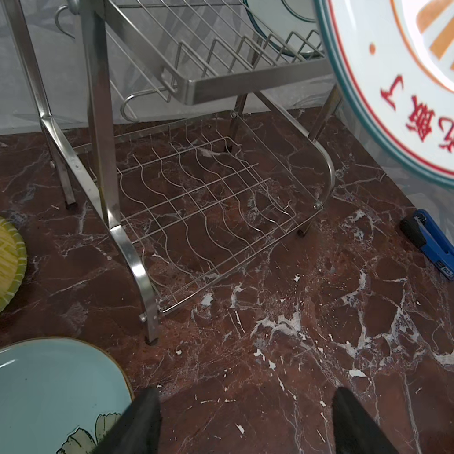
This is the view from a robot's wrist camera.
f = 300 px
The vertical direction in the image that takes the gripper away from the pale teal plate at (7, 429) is up.
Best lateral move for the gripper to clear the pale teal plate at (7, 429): right.
